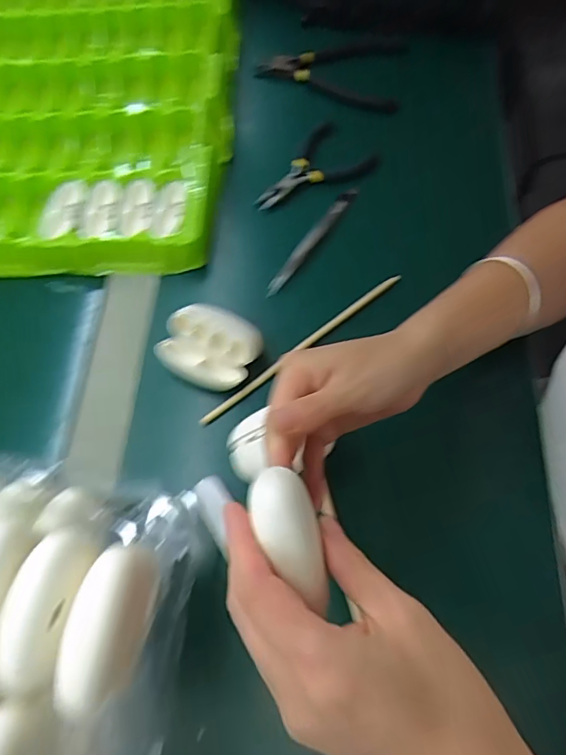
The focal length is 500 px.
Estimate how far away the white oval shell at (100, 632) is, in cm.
23.0
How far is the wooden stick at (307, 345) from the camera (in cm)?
38.5
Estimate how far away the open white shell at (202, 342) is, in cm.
37.3
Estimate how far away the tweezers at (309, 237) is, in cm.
42.6
